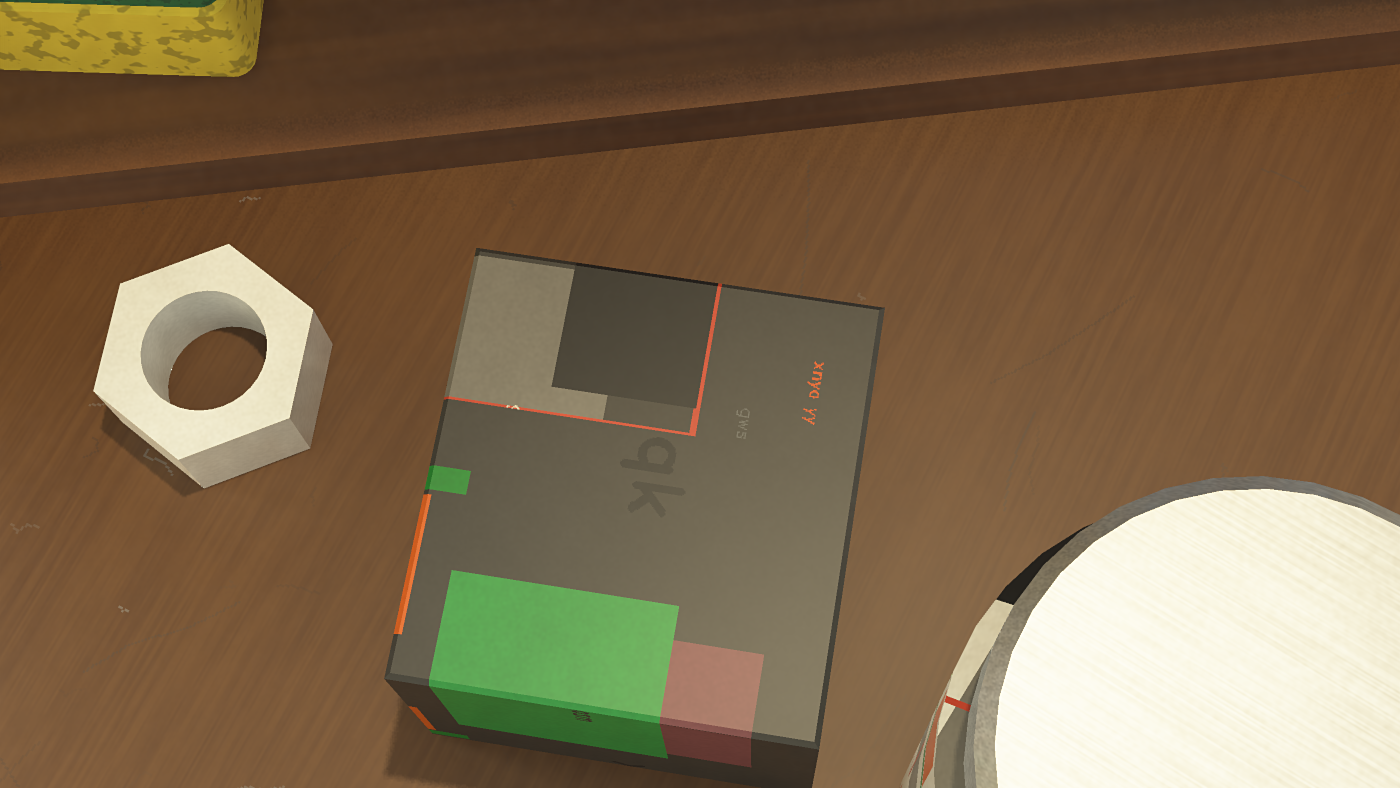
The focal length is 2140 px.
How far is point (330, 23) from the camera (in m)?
0.365
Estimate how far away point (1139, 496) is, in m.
0.349
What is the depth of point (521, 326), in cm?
30.9
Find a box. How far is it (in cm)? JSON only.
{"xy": [638, 520], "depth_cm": 30.0}
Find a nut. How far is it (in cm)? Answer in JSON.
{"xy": [188, 314], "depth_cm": 35.3}
